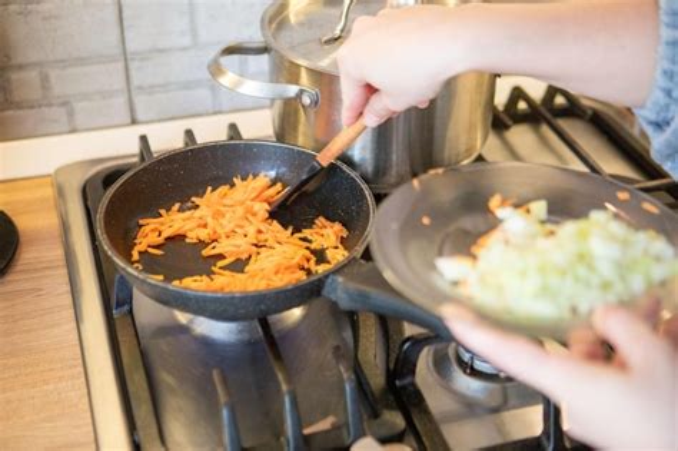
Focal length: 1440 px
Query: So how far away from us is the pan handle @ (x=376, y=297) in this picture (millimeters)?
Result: 1116 millimeters.
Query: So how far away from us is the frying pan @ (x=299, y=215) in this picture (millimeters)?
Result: 1364 millimeters.
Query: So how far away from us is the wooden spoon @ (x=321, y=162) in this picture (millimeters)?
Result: 1318 millimeters.
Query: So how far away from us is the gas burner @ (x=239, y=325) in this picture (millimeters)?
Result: 1254 millimeters.
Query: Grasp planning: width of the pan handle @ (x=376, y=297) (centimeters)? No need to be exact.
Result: 3 centimeters.
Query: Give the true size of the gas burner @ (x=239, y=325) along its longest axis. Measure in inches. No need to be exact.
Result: 4 inches.
